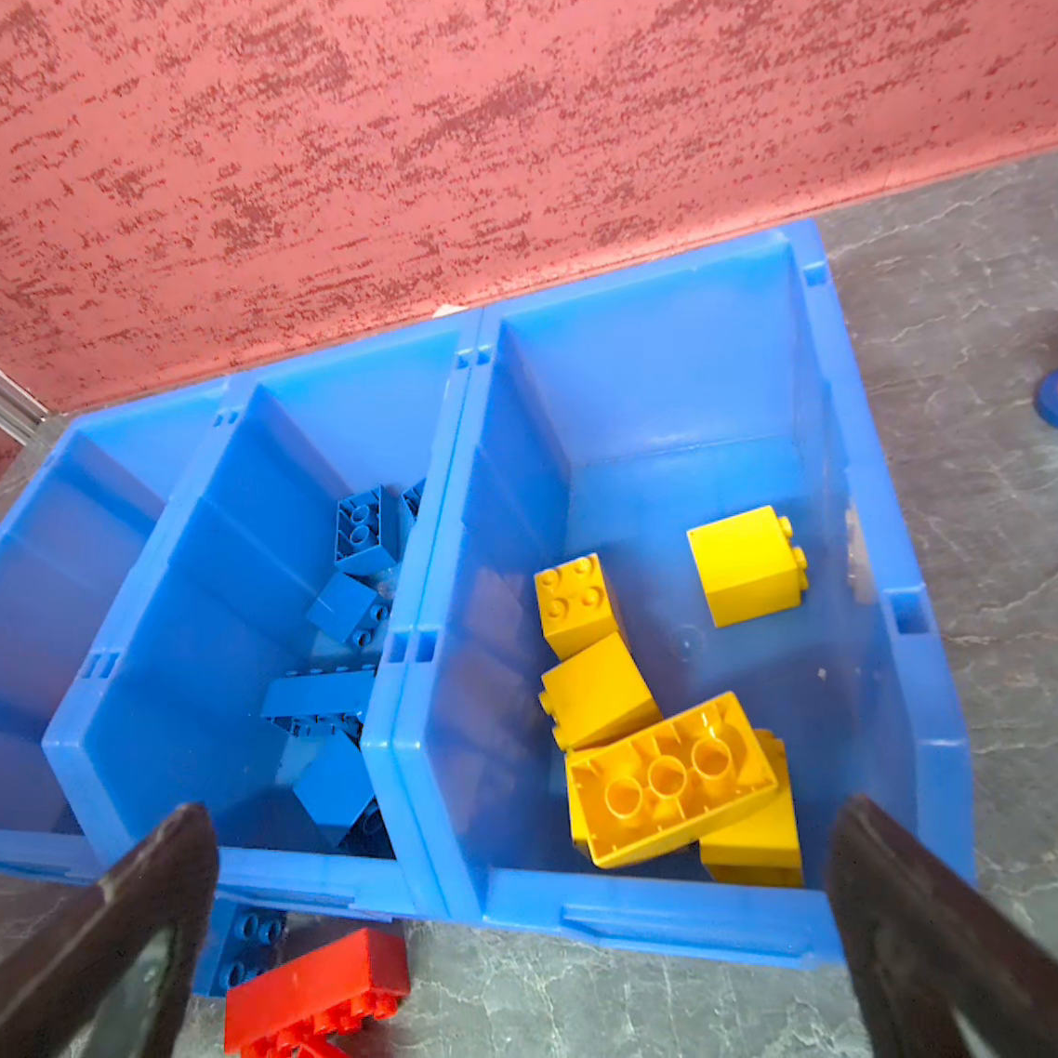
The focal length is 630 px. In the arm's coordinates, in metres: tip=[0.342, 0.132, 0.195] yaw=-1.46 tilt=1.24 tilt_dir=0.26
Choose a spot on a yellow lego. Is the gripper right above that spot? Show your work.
Yellow lego: pixel (750, 563)
Where the gripper would land: (722, 994)
Error right in the picture: about 0.046 m
Error up in the picture: about 0.134 m
Picture right, in the arm's axes = (cos(yaw), sin(yaw)) = (cos(-1.46), sin(-1.46)) = (0.111, -0.994)
Picture up, in the arm's axes = (-sin(yaw), cos(yaw)) = (0.994, 0.111)
Move = error right * picture right + error up * picture up = 0.046 * (0.111, -0.994) + 0.134 * (0.994, 0.111) = (0.138, -0.031) m
Goal = tip + move = (0.342, 0.132) + (0.138, -0.031) = (0.480, 0.101) m
Length of the move = sqrt(0.138^2 + (-0.031)^2) = 0.141 m
Lined up (within 0.02 m)? 0.141 >= 0.02, so no
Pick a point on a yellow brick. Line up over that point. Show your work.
Yellow brick: pixel (576, 614)
Where the gripper would land: (722, 994)
Error right in the picture: about -0.030 m
Error up in the picture: about 0.123 m
Picture right, in the arm's axes = (cos(yaw), sin(yaw)) = (cos(-1.46), sin(-1.46)) = (0.111, -0.994)
Picture up, in the arm's axes = (-sin(yaw), cos(yaw)) = (0.994, 0.111)
Move = error right * picture right + error up * picture up = -0.030 * (0.111, -0.994) + 0.123 * (0.994, 0.111) = (0.119, 0.043) m
Goal = tip + move = (0.342, 0.132) + (0.119, 0.043) = (0.461, 0.175) m
Length of the move = sqrt(0.119^2 + 0.043^2) = 0.127 m
Lined up before moving (within 0.02 m)? 0.127 >= 0.02, so no
